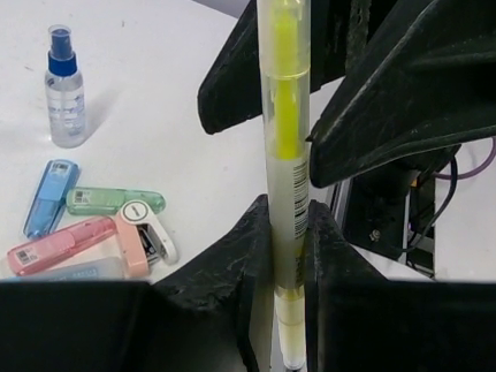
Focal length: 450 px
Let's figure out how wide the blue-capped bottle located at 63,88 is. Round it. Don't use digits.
Three centimetres

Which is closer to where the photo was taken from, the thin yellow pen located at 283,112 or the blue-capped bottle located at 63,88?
The thin yellow pen

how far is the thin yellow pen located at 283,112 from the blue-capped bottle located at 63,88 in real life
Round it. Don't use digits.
Thirty-eight centimetres

